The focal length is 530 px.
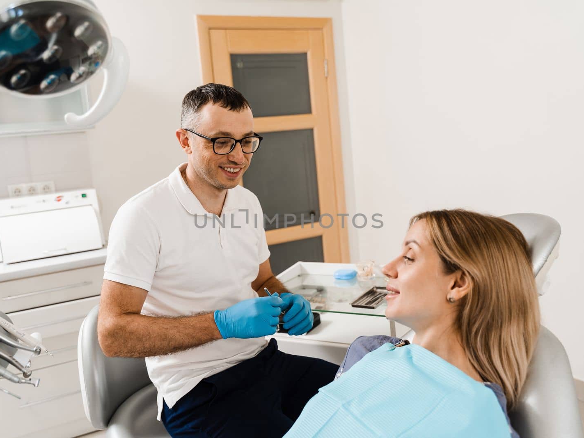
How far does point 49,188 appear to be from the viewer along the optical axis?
2.88m

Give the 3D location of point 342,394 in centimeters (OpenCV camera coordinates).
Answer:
(10, 33, 100)

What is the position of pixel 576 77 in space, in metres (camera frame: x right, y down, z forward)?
(1.22, -0.60, 2.26)

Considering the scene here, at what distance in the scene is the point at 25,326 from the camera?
233cm

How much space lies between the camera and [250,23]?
11.0ft

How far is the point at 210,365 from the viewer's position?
140 centimetres

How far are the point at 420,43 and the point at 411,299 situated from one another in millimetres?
2311

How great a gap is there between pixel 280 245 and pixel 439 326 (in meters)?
2.56

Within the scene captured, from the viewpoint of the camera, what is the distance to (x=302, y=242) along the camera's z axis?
3.72 metres

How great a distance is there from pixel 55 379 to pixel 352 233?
2.21m

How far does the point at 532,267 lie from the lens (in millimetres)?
1109

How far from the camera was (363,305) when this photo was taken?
1.56 metres

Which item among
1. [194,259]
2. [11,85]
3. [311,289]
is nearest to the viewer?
[11,85]

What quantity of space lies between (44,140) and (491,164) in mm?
2386

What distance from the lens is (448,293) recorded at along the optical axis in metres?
1.09

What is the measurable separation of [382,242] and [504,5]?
1.65 meters

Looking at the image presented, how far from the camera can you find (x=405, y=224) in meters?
3.35

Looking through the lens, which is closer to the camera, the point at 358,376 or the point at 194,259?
the point at 358,376

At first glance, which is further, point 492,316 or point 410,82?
point 410,82

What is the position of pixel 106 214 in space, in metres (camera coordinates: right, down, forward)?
(-1.08, -0.03, 3.07)

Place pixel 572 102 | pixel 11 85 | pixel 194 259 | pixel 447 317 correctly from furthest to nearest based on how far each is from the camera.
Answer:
pixel 572 102 → pixel 194 259 → pixel 447 317 → pixel 11 85

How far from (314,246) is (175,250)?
237cm

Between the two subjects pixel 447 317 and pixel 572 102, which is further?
pixel 572 102
